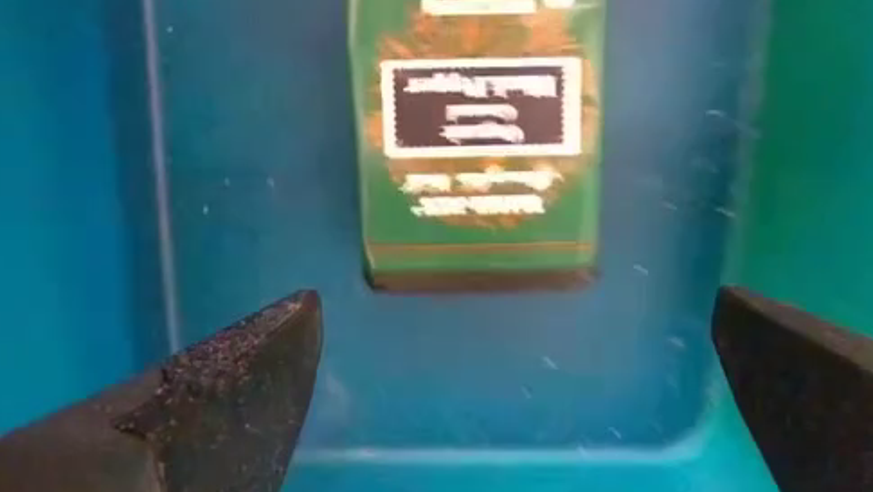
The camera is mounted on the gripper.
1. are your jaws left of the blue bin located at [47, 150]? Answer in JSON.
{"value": false}
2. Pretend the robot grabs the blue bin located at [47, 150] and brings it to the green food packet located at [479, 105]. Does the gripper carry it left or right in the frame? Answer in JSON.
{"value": "right"}
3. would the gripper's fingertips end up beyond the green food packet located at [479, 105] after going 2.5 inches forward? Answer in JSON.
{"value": true}
